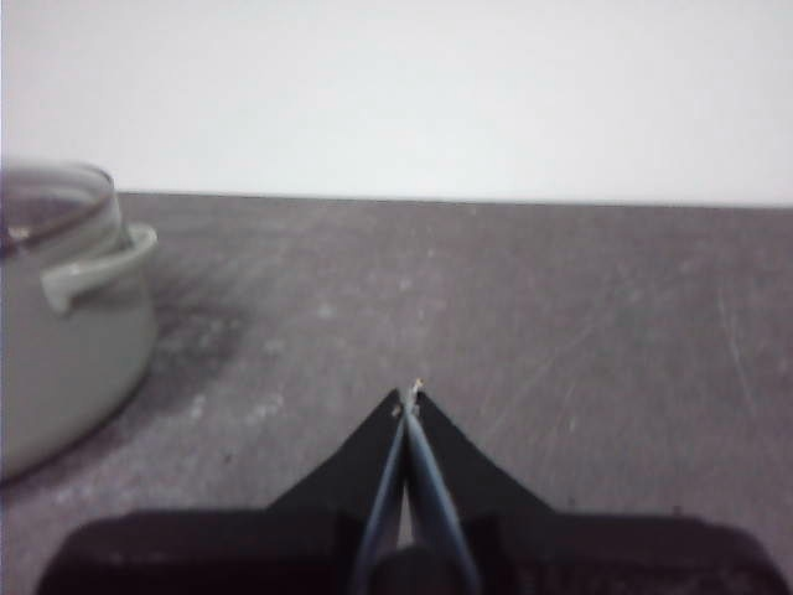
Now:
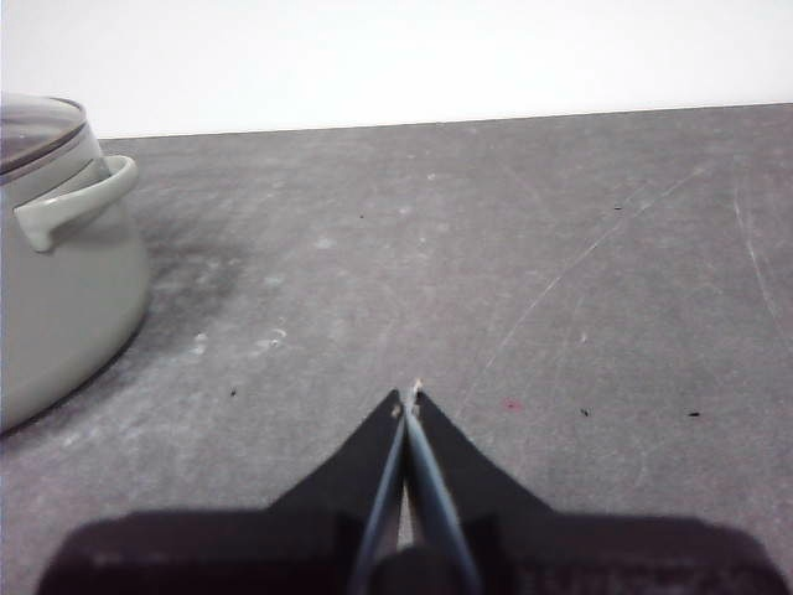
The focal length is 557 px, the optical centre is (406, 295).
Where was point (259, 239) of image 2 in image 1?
[262, 304]
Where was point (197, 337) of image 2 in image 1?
[196, 399]
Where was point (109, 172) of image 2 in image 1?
[130, 242]
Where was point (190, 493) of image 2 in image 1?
hidden
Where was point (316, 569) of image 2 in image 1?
on the gripper
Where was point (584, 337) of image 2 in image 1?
[573, 425]
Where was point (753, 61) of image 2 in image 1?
[739, 166]
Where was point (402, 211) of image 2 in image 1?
[402, 285]
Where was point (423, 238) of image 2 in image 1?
[421, 313]
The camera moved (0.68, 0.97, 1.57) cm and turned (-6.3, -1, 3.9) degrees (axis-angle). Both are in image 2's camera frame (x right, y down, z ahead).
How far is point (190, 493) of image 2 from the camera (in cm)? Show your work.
Same point in image 1: hidden, so can't triangulate
Estimated depth ≈ 26.7 cm
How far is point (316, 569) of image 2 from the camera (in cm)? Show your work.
Same point in image 1: it moves with the camera, so can't triangulate
Estimated depth ≈ 5.2 cm
